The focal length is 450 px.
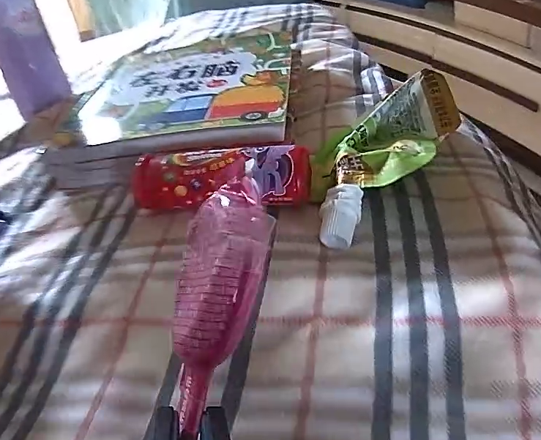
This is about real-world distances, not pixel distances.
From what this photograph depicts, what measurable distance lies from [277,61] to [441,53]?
100.5cm

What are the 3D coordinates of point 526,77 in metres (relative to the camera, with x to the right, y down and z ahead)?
(0.624, -0.364, 0.923)

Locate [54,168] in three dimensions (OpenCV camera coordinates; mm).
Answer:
(-139, -38, 271)

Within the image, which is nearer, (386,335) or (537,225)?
(386,335)

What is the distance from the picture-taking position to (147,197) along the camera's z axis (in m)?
0.232

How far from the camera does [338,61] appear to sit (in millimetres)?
370

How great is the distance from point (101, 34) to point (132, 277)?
2167mm

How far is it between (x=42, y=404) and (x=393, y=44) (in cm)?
137.9

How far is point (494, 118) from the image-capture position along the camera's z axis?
1.069m

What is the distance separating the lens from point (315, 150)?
262 mm

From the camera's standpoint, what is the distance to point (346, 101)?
1.020 ft

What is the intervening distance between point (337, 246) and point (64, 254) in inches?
5.47

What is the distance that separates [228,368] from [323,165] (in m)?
0.120

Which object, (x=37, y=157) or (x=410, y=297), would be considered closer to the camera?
(x=410, y=297)

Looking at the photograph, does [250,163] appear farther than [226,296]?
Yes

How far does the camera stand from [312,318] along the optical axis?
0.548 feet

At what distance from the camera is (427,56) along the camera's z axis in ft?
3.898

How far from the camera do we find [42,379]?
0.156 m

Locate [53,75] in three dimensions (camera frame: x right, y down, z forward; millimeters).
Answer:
(-204, -152, 394)

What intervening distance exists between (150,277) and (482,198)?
0.165m

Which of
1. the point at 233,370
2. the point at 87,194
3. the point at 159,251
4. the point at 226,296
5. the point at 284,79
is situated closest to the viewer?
the point at 226,296

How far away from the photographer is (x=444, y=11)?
1171 millimetres

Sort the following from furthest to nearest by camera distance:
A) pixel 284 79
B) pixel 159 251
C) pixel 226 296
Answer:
pixel 284 79 → pixel 159 251 → pixel 226 296
